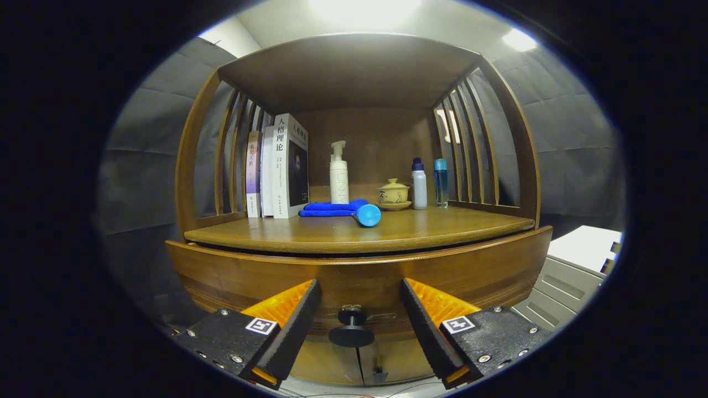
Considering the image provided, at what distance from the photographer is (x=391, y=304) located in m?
0.15

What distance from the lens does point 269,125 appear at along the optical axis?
1.538 ft

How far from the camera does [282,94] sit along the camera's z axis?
35.5cm

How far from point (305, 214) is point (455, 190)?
14.65 inches

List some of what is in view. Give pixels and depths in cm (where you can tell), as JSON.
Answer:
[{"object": "dark round knob", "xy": [351, 325]}, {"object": "yellow lidded cup", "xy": [394, 193], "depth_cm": 39.8}, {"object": "white pump bottle", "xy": [338, 177], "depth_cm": 41.2}, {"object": "blue cylinder", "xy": [369, 215], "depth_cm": 23.9}, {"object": "countertop", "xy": [421, 226], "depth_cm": 22.5}, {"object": "folded blue cloth", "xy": [332, 209], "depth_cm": 37.4}]

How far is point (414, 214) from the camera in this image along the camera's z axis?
0.33 metres

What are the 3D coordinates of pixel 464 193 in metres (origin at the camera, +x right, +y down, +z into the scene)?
(0.258, -0.037, 0.388)

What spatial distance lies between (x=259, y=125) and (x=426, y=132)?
0.50 meters

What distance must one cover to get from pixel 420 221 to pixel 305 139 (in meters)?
0.40

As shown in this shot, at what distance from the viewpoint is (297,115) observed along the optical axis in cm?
49.3

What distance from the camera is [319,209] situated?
0.38 m

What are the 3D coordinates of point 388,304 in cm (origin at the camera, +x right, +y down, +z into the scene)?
(2.8, 10.7, 14.7)

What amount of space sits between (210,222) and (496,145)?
1284mm

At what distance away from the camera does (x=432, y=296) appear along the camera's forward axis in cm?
10.8

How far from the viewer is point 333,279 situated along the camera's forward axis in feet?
0.48

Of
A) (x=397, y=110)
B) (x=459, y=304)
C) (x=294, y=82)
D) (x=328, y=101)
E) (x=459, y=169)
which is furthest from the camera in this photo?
(x=397, y=110)

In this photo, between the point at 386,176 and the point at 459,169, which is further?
the point at 386,176
